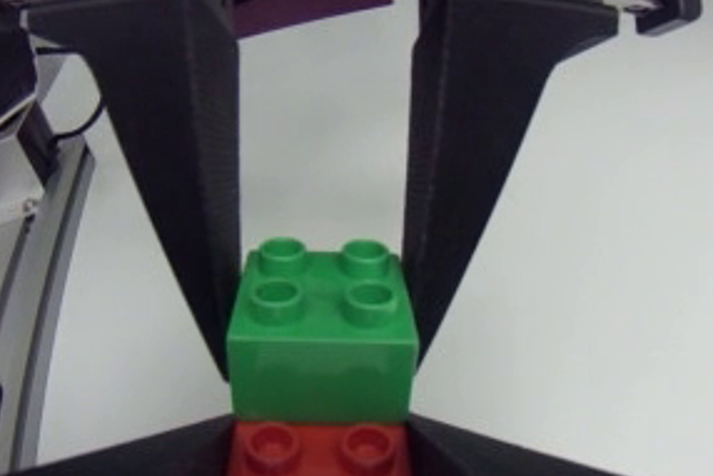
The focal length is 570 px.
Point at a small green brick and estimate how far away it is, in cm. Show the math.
Position in the image: (325, 320)
Opposite edges: (230, 329), (415, 334)
Size in the image = sqrt((415 - 230)^2 + (334 - 329)^2) = 185 px
Physical size ≈ 3.2 cm
Distance from the camera = focal length * physical size / size in the image = 570 * 3.2 / 185 = 9.9 cm
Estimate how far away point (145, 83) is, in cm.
8.9
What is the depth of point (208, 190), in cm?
9.7
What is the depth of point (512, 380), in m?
0.273
